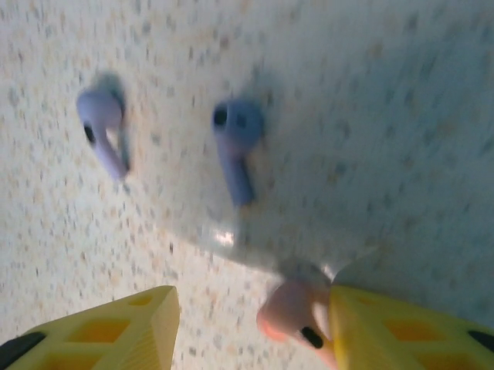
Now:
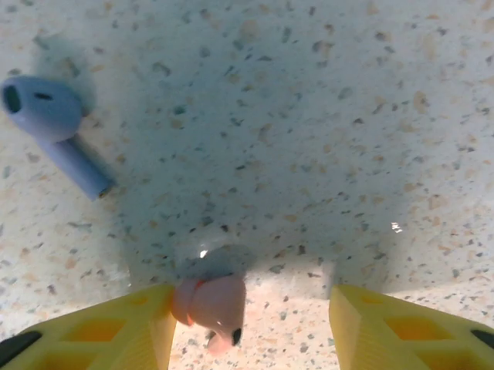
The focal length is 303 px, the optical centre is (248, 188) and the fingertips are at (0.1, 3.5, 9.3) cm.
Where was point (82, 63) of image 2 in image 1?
[279, 95]
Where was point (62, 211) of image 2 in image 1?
[207, 199]
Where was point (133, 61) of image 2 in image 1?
[321, 111]
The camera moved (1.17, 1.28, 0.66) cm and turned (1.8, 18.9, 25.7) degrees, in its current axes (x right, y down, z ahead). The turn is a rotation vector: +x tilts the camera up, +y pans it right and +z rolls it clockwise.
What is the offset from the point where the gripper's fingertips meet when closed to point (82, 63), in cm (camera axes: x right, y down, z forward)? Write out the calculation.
In image 1: (279, 95)
Lens distortion: small
Corrected for the turn = (279, 95) rotated by (-1.8, -18.9, -25.7) degrees = (138, 120)
Disparity in y = 120 - 63 = 57 px
Pixels from centre = 120 - 188 = -68 px
Depth = (focal length · move down - pixels from centre · move ahead) / disparity = (303 · 1.28 - (-68) · 0.66) / 57 = (387.84 - (-44.88)) / 57 = 432.72 / 57 = 7.6 cm
Right of the camera = (x - centre x) · depth / focal length = (82 - 248) · 7.6 / 303 = -4.2 cm
Down from the camera = (y - centre y) · depth / focal length = (63 - 188) · 7.6 / 303 = -3.1 cm
From the fingertips = (right, down, depth) - fingertips = (-4.2, -3.1, 7.6) - (0.1, 3.5, 9.3) = (-4.3, -6.6, -1.7) cm
If I closed now, would that point be between the fingertips? no
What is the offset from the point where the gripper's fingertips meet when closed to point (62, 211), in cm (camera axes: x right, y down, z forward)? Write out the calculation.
In image 1: (207, 199)
Lens distortion: small
Corrected for the turn = (207, 199) rotated by (-1.8, -18.9, -25.7) degrees = (112, 252)
Disparity in x = 112 - 62 = 50 px
Pixels from centre = 112 - 248 = -136 px
Depth = (focal length · move right - pixels from centre · move ahead) / disparity = (303 · 1.17 - (-136) · 0.66) / 50 = (354.51 - (-89.76)) / 50 = 444.27 / 50 = 8.9 cm
Right of the camera = (x - centre x) · depth / focal length = (62 - 248) · 8.9 / 303 = -5.5 cm
Down from the camera = (y - centre y) · depth / focal length = (211 - 188) · 8.9 / 303 = 0.7 cm
From the fingertips = (right, down, depth) - fingertips = (-5.5, 0.7, 8.9) - (0.1, 3.5, 9.3) = (-5.6, -2.8, -0.4) cm
If I closed now, would that point be between the fingertips? no
